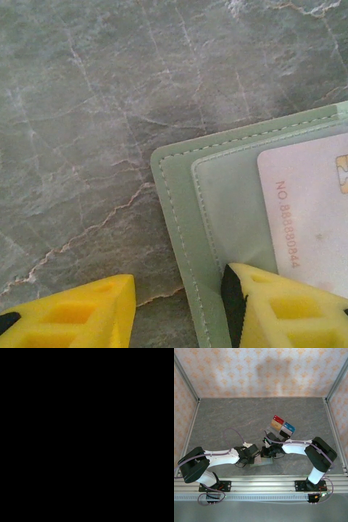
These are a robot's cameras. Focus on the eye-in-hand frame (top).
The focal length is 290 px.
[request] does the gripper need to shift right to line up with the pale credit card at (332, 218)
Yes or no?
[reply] Yes
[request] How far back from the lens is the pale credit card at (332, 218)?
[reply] About 3.4 inches
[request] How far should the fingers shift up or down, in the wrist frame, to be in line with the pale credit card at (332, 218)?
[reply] Up by 0.9 inches
